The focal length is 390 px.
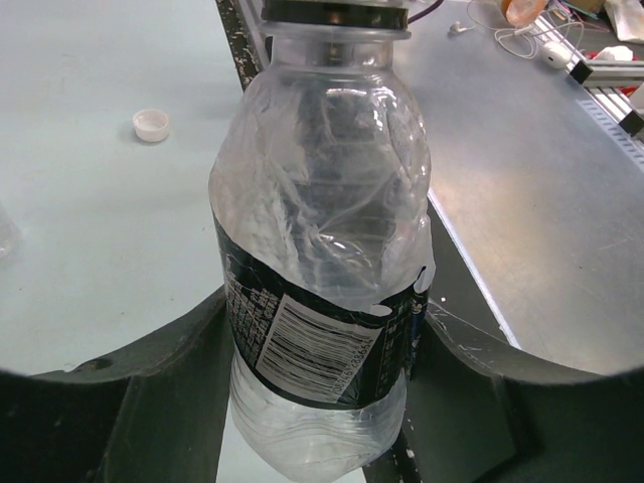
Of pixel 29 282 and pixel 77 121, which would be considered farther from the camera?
pixel 77 121

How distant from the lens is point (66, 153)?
337 millimetres

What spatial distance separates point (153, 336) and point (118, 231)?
247 millimetres

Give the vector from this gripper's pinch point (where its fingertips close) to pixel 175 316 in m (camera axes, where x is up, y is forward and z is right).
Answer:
(-0.034, 0.131, -0.105)

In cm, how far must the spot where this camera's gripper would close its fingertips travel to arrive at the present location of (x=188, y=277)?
18.2

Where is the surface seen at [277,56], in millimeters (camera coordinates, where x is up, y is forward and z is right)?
(41, 86, -11)

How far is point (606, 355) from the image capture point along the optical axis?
34.0cm

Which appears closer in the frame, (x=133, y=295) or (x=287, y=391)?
(x=287, y=391)

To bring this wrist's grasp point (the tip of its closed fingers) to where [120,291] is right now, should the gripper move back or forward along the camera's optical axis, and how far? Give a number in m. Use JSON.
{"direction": "forward", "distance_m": 0.132}

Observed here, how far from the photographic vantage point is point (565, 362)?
0.33m

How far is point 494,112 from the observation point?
1.701 ft

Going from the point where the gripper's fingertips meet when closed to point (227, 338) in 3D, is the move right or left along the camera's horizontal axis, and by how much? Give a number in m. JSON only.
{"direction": "left", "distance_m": 0.029}

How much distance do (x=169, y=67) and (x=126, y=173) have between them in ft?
0.52

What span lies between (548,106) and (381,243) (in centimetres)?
59.9

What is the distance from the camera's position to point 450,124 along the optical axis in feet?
1.58

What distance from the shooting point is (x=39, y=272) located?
0.907 feet

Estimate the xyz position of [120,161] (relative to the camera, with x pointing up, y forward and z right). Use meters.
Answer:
(0.073, 0.345, -0.181)

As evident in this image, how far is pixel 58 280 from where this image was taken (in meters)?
0.28

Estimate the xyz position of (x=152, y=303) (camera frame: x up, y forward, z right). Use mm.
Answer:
(-42, 282, -125)

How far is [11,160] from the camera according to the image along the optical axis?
1.054 ft

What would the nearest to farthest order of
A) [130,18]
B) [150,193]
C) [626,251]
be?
[150,193], [626,251], [130,18]

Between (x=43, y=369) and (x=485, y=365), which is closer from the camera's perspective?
(x=485, y=365)

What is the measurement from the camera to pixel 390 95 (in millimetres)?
85

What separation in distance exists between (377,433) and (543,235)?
0.36m

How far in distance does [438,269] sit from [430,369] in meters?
0.26

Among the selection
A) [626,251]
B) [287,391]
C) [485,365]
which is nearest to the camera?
[485,365]
